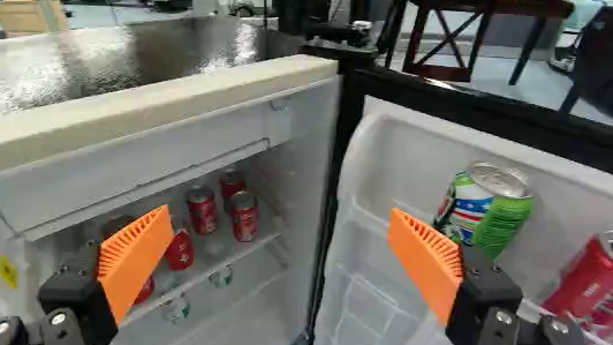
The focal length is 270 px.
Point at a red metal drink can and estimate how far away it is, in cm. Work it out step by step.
Position in the image: (201, 203)
Edges: (198, 185), (206, 234)
Size in pixels = sqrt((206 - 198)^2 + (234 - 185)^2) = 50 px
True size: about 11.2 cm
Distance from the camera = focal length * true size / size in pixels = 270 * 11.2 / 50 = 60.5 cm
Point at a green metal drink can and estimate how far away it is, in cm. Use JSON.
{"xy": [485, 207], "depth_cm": 24.6}
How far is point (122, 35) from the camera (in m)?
0.43
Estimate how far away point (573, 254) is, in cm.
24.3
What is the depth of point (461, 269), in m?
0.12
